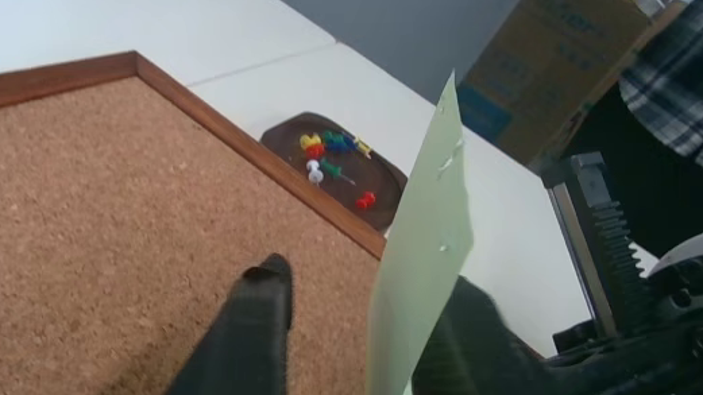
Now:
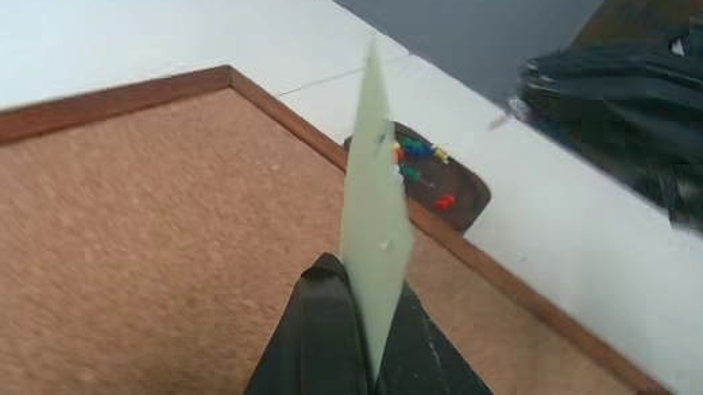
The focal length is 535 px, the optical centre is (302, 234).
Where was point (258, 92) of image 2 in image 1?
[167, 81]
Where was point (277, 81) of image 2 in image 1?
[191, 69]
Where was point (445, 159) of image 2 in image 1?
[368, 154]
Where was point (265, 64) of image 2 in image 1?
[178, 50]
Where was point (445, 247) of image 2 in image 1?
[365, 248]
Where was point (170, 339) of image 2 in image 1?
[46, 371]
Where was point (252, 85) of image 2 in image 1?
[161, 74]
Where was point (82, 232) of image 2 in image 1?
out of view
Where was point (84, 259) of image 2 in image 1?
out of view
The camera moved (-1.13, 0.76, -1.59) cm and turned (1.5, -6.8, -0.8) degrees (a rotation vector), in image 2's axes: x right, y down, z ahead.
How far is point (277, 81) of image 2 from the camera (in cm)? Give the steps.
In image 1: (191, 69)
Lens distortion: small
Without the rotation = (191, 69) rotated by (-1.5, 6.8, 0.8) degrees = (259, 86)
Parallax in x = 259 − 277 = -18 px
Pixels from centre = 259 − 302 = -43 px
Depth = (focal length × move right − pixels from centre × move ahead) ÷ parallax = (535 × (-1.13) − (-43) × (-1.59)) ÷ (-18) = (-604.55 − 68.37) ÷ (-18) = -672.92 ÷ (-18) = 37.4 cm
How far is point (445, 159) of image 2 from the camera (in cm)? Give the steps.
In image 1: (368, 154)
Lens distortion: small
Without the rotation = (368, 154) rotated by (-1.5, 6.8, 0.8) degrees = (434, 168)
Parallax in x = 434 − 445 = -11 px
Pixels from centre = 434 − 302 = 132 px
Depth = (focal length × move right − pixels from centre × move ahead) ÷ parallax = (535 × (-1.13) − 132 × (-1.59)) ÷ (-11) = (-604.55 − (-209.88)) ÷ (-11) = -394.67 ÷ (-11) = 35.9 cm
